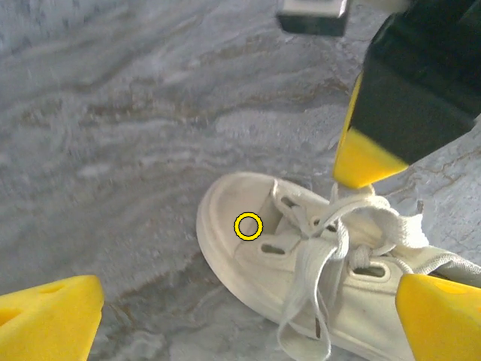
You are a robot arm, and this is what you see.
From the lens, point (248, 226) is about 21.8 centimetres away.
